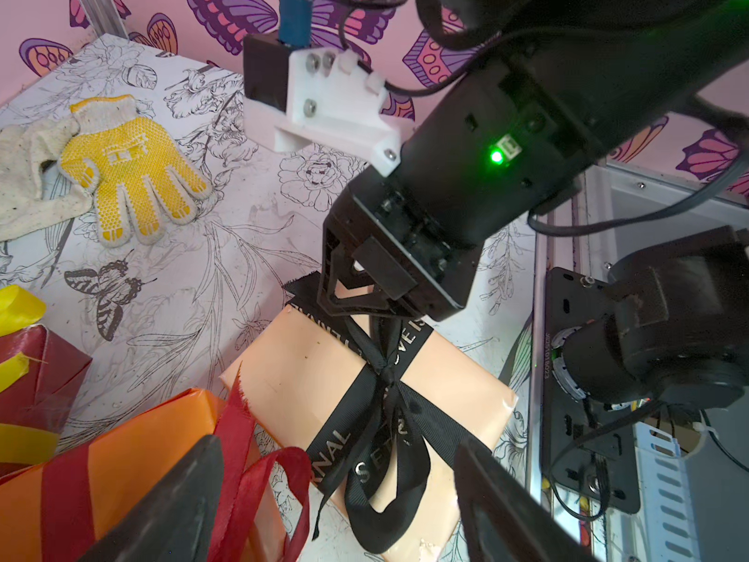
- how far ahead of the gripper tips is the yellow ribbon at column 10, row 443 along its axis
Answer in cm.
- ~6.7 cm.
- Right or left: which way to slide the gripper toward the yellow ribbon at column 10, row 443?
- Left.
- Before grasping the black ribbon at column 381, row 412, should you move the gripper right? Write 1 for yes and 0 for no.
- 1
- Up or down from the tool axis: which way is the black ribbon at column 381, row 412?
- Down.
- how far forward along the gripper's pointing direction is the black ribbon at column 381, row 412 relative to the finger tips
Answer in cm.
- ~8.3 cm.
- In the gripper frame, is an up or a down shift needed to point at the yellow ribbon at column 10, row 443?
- Down.
